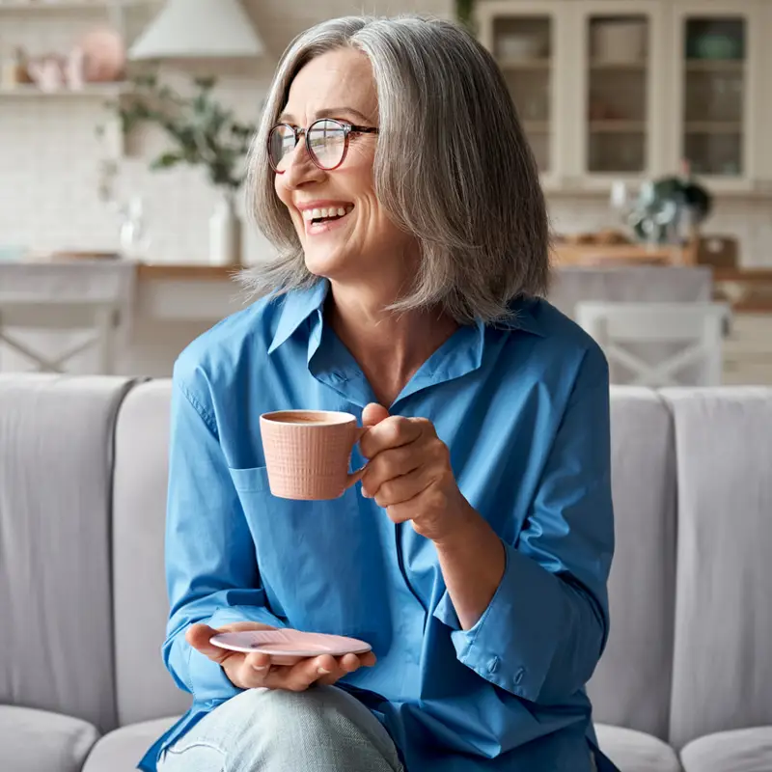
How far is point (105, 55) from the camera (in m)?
6.535
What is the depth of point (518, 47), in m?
6.562
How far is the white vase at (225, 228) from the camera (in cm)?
422.7
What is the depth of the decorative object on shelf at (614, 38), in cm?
652.3
